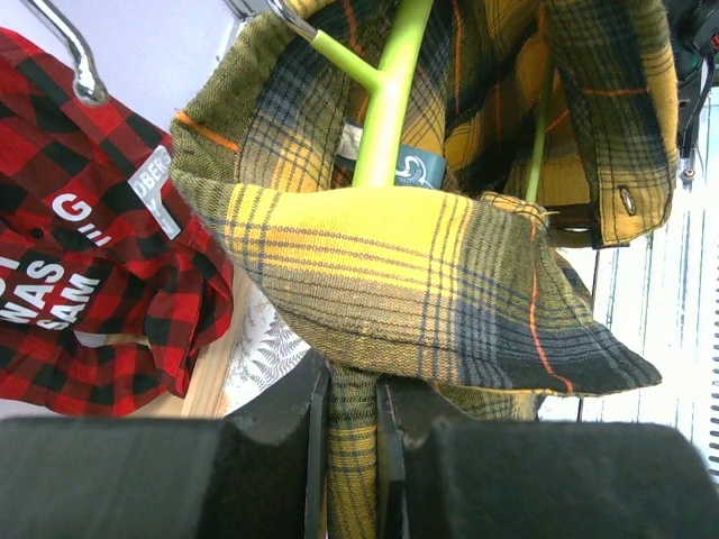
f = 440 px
Question: hey which is further back, the spot at (680, 66) or the collar near (337, 241)
Answer: The spot at (680, 66).

Question: Estimate how far from the lens the spot at (365, 346) is. Round it. Write numbers in words.
Answer: Nine centimetres.

Question: What's the depth to the spot at (387, 93)? Round it. Write numbers in words.
Answer: Eleven centimetres.

